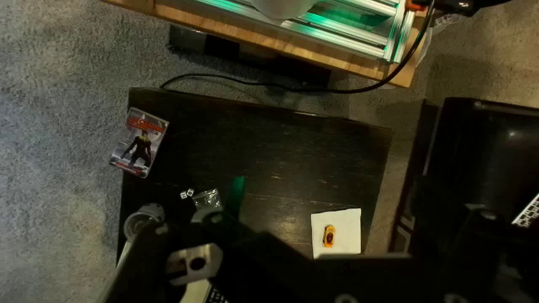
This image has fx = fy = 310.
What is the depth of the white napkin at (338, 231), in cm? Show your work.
Actual size ~ 16.9 cm
Endpoints: (311, 234), (361, 229)
Size in the image = sqrt((361 - 311)**2 + (234 - 229)**2) = 50 px
Depth = focal length * actual size / size in the image = 310 * 16.9 / 50 = 104.8 cm
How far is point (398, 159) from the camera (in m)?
1.460
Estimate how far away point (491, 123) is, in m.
1.052
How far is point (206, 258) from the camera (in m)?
0.113
